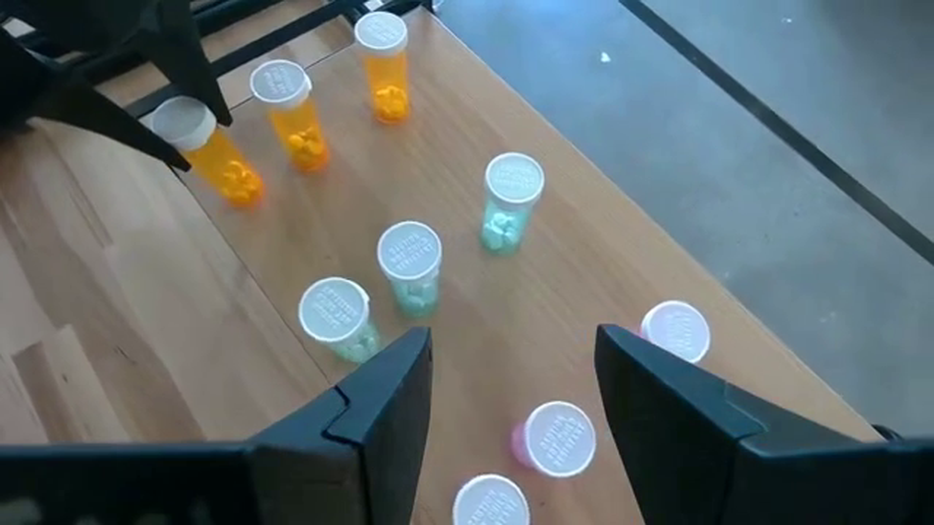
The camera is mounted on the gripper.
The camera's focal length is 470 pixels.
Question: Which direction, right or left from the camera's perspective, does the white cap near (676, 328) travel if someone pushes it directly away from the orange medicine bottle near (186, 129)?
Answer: right

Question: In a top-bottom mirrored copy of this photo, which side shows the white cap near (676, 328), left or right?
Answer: right

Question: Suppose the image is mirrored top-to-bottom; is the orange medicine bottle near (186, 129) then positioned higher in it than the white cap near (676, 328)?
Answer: no

